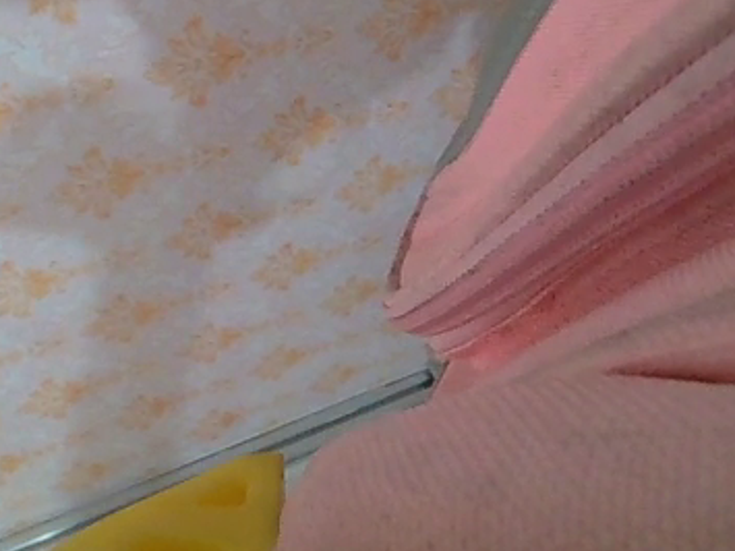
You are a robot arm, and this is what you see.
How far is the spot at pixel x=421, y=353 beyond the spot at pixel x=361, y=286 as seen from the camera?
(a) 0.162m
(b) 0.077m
a
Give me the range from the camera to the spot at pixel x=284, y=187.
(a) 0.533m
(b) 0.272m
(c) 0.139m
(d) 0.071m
a
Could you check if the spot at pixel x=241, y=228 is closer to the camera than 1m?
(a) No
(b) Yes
b
